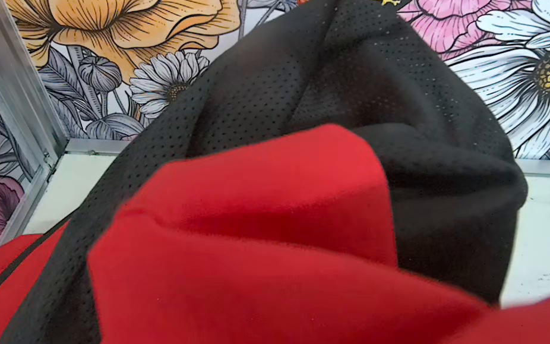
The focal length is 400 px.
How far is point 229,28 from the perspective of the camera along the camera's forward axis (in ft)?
1.394

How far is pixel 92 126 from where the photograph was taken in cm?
54.0

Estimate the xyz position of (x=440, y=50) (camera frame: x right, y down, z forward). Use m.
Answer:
(0.179, -0.126, 0.428)

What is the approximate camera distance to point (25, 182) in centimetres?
52.0

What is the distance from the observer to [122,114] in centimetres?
52.2

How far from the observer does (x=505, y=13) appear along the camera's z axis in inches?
15.53

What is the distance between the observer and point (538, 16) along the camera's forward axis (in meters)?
0.394

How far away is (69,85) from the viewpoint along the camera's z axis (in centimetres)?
48.8

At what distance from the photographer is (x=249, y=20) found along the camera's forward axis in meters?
0.416

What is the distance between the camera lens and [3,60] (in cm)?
42.6
